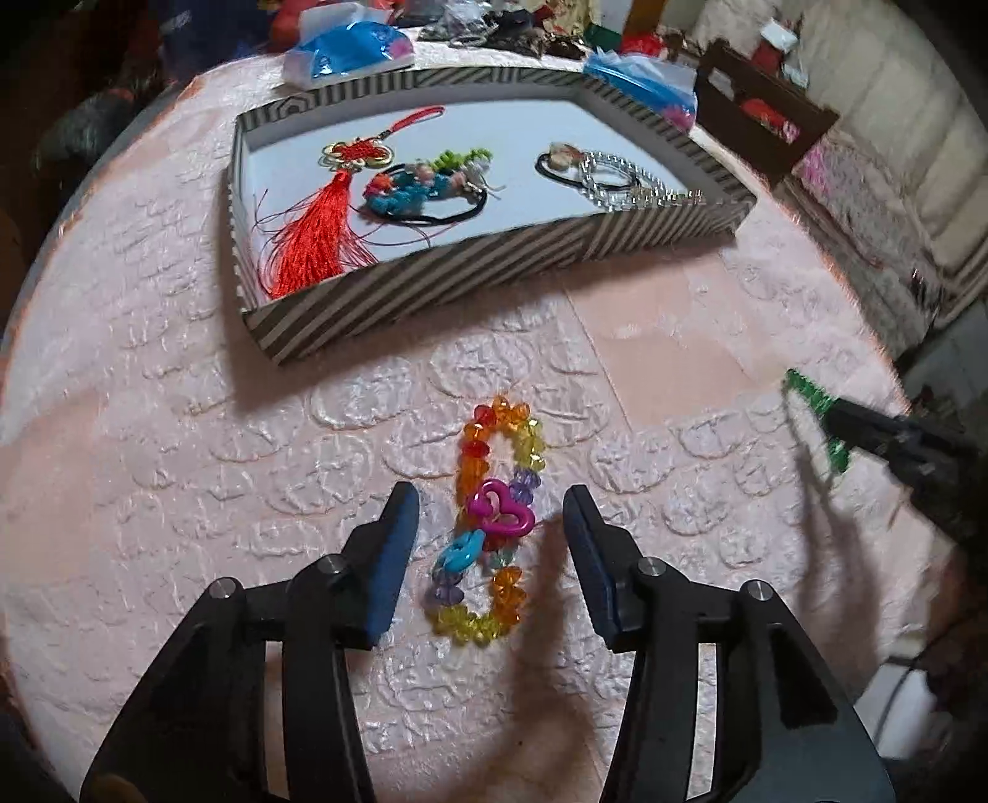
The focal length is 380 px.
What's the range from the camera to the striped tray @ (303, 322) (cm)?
Maybe 12.3 cm.
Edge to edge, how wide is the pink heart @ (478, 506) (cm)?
Close to 1.4 cm.
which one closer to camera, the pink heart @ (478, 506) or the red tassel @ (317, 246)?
Closer: the pink heart
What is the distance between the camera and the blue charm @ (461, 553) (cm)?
It's about 11.4 cm away.
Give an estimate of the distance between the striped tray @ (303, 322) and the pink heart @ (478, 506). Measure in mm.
Roughly 90 mm in a straight line.
